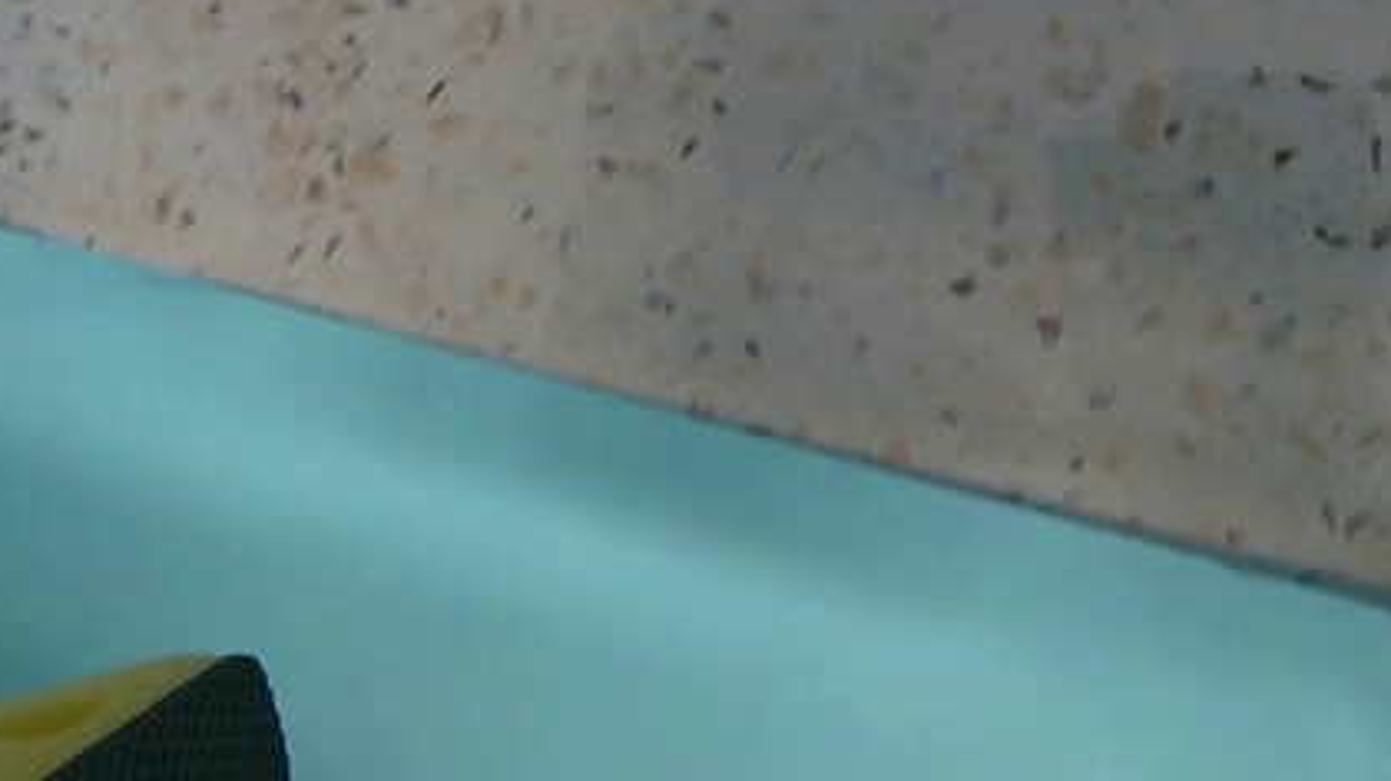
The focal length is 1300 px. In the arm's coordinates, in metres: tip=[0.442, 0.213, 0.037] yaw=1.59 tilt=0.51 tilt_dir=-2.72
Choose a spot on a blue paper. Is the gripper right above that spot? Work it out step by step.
Blue paper: at (683, 719)
Where the gripper would land: (961, 619)
Error right in the image: about -0.027 m
Error up in the image: about -0.011 m
Image right, in the arm's axes = (cos(yaw), sin(yaw)) = (cos(1.59), sin(1.59)) = (-0.019, 1.000)
Image up, in the arm's axes = (-sin(yaw), cos(yaw)) = (-1.000, -0.019)
Move = error right * image right + error up * image up = -0.027 * (-0.019, 1.000) + (-0.011) * (-1.000, -0.019) = (0.012, -0.027) m
Target = tip + move = (0.442, 0.213) + (0.012, -0.027) = (0.454, 0.186) m
Length of the move = sqrt(0.012^2 + (-0.027)^2) = 0.030 m
Lined up (within 0.02 m)? 0.030 >= 0.02, so no
